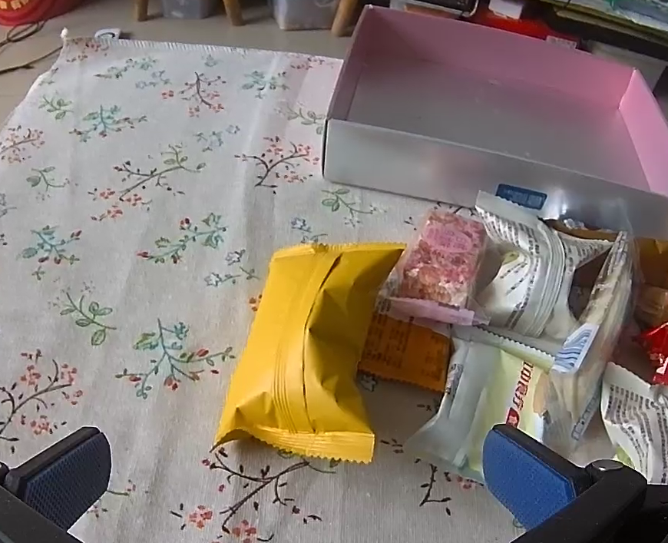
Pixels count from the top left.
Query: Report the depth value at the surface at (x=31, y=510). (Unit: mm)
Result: roughly 73 millimeters
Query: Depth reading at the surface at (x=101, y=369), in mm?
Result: roughly 261 millimeters
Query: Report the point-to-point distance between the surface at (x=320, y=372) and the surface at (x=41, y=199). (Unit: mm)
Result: roughly 230 millimeters
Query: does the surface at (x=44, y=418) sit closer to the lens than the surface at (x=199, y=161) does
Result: yes
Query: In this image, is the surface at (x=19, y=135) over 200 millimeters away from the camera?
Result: yes
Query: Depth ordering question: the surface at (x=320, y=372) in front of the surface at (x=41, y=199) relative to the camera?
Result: yes
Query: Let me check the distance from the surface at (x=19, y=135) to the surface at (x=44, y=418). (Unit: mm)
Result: roughly 238 millimeters
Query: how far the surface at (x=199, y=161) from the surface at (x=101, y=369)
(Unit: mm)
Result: roughly 162 millimeters
